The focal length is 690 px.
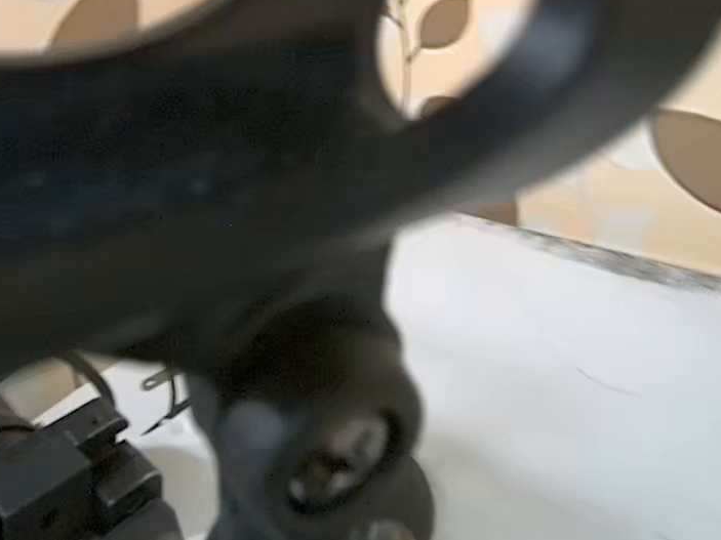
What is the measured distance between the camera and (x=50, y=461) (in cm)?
20.8

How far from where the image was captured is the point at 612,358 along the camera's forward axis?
1.798ft

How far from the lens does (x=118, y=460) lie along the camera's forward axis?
0.225 meters

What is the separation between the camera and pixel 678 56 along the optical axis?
0.056 meters

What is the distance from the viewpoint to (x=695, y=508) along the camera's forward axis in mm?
437

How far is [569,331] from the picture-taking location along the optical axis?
580 mm

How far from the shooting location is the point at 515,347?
1.903 feet

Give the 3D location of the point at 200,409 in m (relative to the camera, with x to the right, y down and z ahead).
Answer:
(-0.013, 0.010, 0.057)

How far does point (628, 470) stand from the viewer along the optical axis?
467 millimetres

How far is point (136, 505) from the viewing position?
222 millimetres
